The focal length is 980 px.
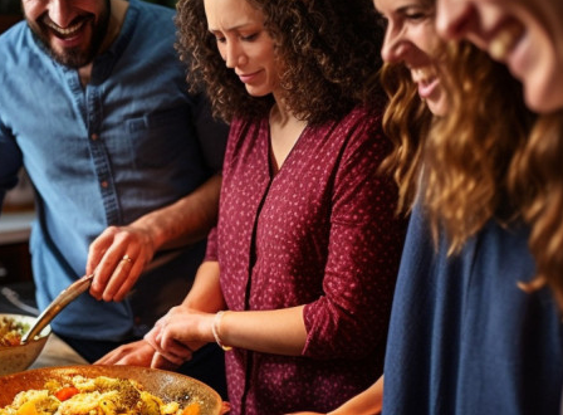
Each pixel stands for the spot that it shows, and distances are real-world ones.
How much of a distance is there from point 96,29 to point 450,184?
1.39m

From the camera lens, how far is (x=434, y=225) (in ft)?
4.95

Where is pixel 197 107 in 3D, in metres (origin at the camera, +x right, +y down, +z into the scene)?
(-0.22, -0.26, 2.59)

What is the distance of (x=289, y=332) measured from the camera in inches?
73.3

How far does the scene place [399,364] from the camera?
1585 millimetres

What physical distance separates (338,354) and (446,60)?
0.71m

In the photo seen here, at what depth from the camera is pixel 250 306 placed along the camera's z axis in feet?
6.69

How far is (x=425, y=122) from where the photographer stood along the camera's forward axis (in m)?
1.67

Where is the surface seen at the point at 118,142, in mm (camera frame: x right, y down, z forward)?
(-431, -172, 2581)

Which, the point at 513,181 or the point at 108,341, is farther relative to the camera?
the point at 108,341

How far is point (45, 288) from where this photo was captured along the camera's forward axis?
2823mm

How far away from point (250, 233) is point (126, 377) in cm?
41

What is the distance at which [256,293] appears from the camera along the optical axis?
6.62 feet

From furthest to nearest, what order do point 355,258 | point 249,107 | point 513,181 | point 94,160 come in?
point 94,160 > point 249,107 > point 355,258 > point 513,181

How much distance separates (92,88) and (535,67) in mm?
1831

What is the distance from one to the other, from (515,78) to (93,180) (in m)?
1.50

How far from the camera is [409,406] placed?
62.5 inches

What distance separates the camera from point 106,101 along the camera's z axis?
8.47ft

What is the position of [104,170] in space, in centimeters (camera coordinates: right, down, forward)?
(-47, -10, 260)

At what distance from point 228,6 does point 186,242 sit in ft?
2.65

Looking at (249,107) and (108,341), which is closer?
(249,107)

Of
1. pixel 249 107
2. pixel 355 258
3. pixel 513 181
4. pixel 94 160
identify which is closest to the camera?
pixel 513 181

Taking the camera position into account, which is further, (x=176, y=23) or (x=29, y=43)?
(x=29, y=43)
